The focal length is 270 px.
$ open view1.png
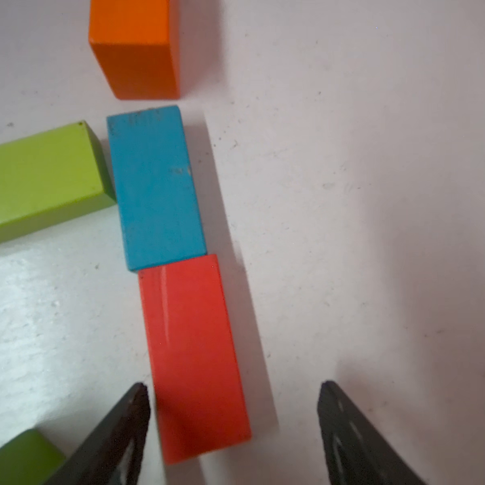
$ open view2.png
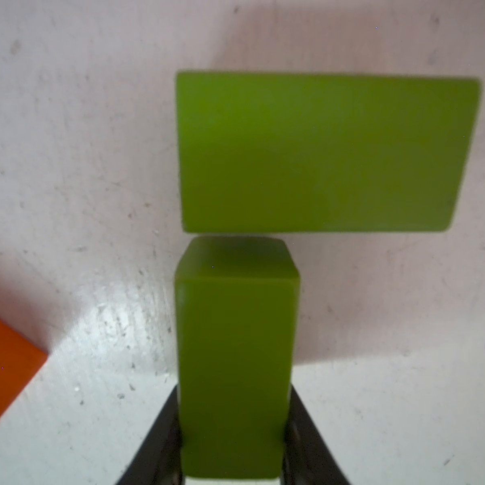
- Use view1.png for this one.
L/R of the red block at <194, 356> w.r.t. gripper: left
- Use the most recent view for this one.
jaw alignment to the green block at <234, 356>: 0.1 centimetres to the left / 3.2 centimetres up
